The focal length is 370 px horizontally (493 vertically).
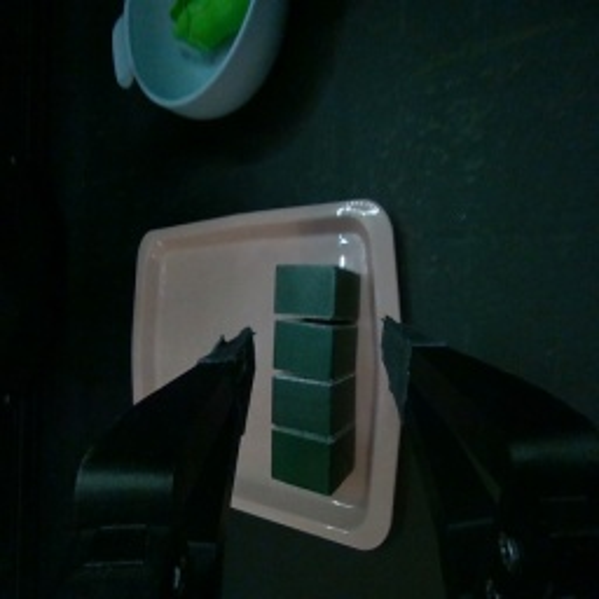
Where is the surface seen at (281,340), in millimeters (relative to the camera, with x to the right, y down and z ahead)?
(-11, 18, 206)

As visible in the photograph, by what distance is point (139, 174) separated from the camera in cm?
32.5

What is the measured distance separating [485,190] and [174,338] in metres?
0.233

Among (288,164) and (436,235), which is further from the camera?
(288,164)

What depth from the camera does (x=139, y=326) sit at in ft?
0.988

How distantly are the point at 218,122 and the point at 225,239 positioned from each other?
69mm

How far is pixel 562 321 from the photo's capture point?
16.9 centimetres

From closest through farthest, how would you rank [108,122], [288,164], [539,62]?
[539,62] < [288,164] < [108,122]

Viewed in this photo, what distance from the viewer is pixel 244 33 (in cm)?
20.0

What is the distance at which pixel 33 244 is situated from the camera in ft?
1.208

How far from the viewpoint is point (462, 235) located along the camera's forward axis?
0.628 ft

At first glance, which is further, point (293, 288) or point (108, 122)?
point (108, 122)

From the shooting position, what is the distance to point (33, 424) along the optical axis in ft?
1.300

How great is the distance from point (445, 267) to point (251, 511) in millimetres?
170

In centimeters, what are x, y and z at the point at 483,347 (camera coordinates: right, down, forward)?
(9.2, 1.9, 18.6)

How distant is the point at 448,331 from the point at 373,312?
1.62 inches

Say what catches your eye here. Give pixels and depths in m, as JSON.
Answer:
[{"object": "tan cutting board", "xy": [237, 307], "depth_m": 0.262}]

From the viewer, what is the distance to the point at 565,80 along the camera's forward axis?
17.0cm
